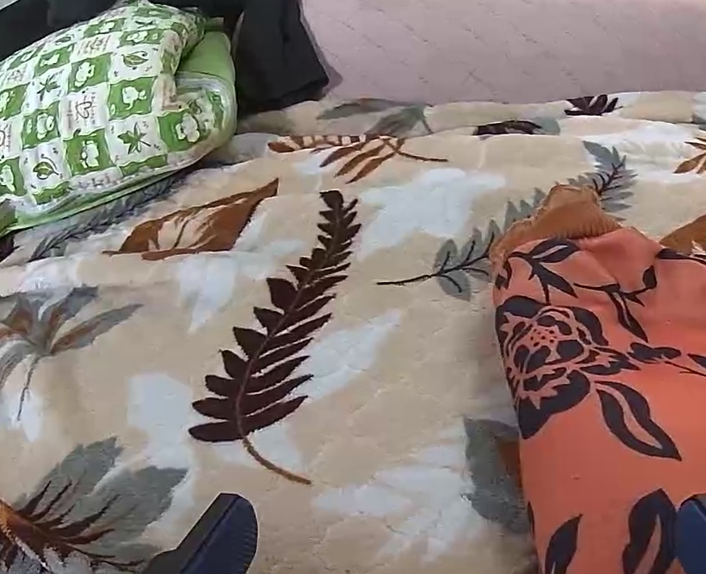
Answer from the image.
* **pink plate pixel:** not in this picture
